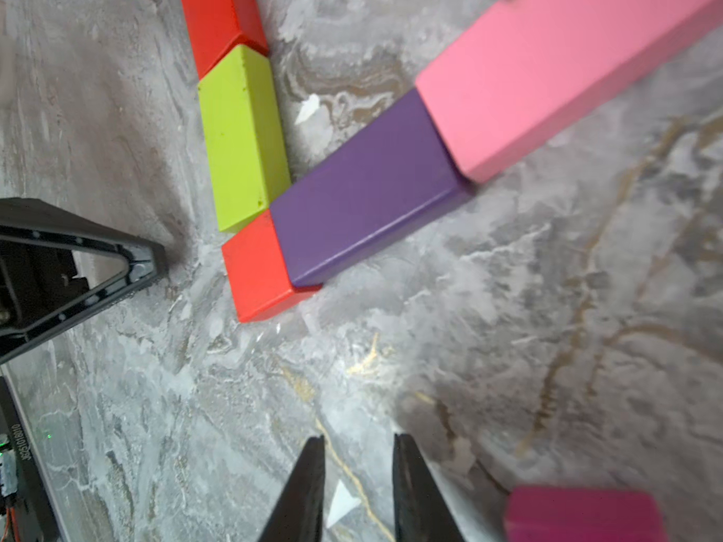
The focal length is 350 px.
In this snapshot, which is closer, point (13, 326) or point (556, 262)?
point (556, 262)

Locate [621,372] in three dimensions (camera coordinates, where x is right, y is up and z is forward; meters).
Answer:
(0.058, -0.021, 0.079)

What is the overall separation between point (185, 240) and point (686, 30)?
0.190 metres

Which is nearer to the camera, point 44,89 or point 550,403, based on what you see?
point 550,403

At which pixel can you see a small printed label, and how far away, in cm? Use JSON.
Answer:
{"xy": [22, 442], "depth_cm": 32.7}

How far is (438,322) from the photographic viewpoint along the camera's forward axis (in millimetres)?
103

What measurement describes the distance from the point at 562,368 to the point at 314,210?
0.078 metres

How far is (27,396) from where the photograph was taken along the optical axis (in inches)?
13.04

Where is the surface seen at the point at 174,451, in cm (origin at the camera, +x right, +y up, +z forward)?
(-9.7, -8.7, 18.6)

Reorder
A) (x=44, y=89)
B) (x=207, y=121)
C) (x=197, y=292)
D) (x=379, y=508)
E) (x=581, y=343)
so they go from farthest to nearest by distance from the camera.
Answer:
1. (x=44, y=89)
2. (x=197, y=292)
3. (x=207, y=121)
4. (x=379, y=508)
5. (x=581, y=343)

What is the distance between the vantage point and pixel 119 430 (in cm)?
22.2

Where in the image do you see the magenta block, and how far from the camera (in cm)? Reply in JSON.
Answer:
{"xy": [586, 529], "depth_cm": 7.1}

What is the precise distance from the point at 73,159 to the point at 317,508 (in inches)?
11.96

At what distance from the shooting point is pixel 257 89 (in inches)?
5.08

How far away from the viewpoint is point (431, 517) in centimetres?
7.0

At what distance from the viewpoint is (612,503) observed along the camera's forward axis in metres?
0.076

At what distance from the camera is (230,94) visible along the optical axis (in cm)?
13.1

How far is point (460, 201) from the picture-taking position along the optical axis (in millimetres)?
91

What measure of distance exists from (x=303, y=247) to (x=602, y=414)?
0.288 feet
